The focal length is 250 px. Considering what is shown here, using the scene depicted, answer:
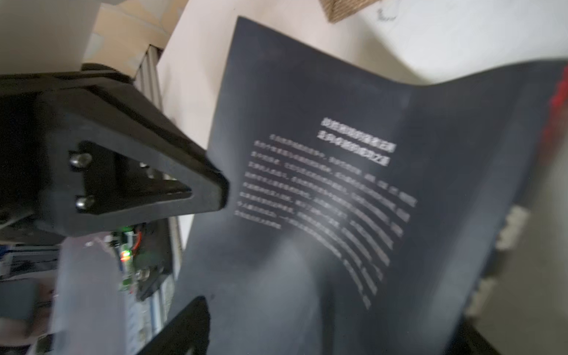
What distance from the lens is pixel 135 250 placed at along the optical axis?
31.3 centimetres

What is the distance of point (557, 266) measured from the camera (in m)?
0.075

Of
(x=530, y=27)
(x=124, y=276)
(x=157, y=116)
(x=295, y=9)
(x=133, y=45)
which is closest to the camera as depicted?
(x=530, y=27)

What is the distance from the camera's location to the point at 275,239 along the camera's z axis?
0.127 m

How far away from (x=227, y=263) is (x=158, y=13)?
1.674ft

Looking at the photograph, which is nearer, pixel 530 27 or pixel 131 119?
pixel 530 27

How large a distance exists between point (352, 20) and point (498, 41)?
0.277ft

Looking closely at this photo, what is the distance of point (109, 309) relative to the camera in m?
0.373

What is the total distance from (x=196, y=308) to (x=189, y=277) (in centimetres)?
4.3

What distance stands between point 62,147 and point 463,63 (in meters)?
0.188

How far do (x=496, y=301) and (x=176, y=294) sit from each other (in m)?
0.146

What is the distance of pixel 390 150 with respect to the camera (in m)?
0.101

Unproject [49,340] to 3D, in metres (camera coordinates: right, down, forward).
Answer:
(-0.480, 0.315, 0.581)

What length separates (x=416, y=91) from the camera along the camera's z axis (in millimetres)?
97

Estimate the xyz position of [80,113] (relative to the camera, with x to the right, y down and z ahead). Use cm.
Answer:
(-9.3, -2.8, 12.5)

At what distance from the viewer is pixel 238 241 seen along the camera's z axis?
0.130 m

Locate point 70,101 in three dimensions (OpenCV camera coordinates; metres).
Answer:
(-0.099, -0.033, 0.126)

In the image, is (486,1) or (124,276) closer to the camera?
(486,1)

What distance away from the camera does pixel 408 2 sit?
123 millimetres

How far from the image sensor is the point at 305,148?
114mm

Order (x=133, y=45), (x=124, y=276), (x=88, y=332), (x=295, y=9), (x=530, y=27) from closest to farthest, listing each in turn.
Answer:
1. (x=530, y=27)
2. (x=295, y=9)
3. (x=124, y=276)
4. (x=88, y=332)
5. (x=133, y=45)

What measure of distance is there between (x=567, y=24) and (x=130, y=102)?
0.198 meters

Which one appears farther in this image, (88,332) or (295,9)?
(88,332)
